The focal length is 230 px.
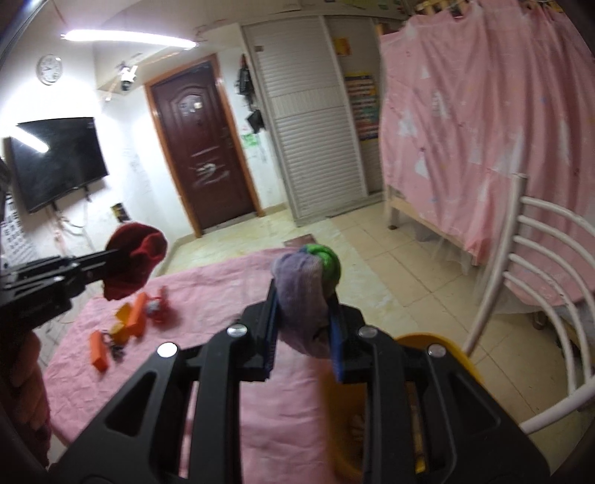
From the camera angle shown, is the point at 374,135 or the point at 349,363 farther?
the point at 374,135

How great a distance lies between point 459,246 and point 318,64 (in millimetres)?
1817

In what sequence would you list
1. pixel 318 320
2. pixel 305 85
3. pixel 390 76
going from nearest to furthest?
pixel 318 320 → pixel 390 76 → pixel 305 85

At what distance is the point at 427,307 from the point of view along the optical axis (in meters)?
1.03

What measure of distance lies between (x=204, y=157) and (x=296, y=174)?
3.962 ft

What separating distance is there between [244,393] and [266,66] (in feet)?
6.92

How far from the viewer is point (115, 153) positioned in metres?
1.54

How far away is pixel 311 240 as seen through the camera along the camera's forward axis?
1.94 meters

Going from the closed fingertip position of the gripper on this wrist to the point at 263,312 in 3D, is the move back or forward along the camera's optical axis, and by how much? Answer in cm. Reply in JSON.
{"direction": "back", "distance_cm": 3.6}

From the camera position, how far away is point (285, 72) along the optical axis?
5.263 ft

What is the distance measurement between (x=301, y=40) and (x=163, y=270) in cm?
259.9

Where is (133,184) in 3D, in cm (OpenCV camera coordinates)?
(-173.3, -52.1, 186.0)

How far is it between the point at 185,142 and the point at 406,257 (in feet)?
8.32

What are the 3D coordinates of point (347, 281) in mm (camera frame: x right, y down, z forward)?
(286, 291, 1395)

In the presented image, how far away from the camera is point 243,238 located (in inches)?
91.08

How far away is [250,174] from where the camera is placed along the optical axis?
2.49m

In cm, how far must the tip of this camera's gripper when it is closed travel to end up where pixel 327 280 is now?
3.1

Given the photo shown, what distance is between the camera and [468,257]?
94.5 centimetres

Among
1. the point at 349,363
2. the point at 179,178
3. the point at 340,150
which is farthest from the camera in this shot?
the point at 179,178

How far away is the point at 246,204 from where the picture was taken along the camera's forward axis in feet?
8.90

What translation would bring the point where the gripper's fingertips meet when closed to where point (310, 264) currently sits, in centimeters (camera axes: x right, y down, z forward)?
(0.3, -2.3, -2.8)

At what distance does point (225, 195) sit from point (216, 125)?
851 millimetres

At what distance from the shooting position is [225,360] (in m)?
0.06

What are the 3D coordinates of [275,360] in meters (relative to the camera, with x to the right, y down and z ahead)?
(-0.026, 0.129, 0.208)

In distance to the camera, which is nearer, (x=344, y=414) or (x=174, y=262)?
(x=344, y=414)

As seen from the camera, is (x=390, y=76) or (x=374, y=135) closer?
(x=390, y=76)

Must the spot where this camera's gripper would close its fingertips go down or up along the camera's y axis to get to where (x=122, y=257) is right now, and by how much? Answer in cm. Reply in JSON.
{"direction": "up", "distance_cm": 2.0}
